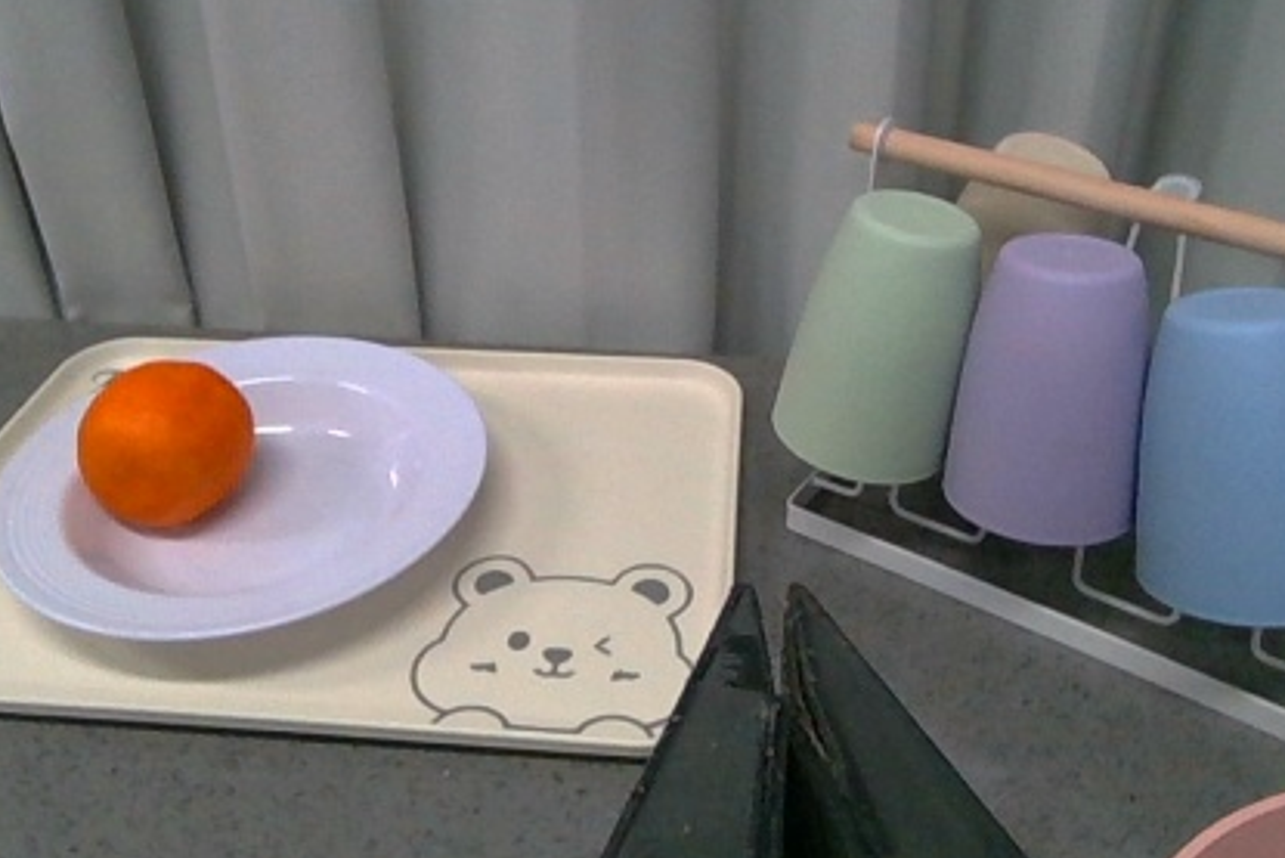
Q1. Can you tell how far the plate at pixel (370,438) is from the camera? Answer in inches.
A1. 24.8 in

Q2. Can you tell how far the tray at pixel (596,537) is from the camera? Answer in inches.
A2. 22.7 in

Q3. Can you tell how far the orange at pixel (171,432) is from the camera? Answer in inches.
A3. 21.6 in

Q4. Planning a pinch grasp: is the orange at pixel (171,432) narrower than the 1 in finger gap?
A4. No

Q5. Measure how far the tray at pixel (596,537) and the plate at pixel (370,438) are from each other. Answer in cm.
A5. 13.5 cm

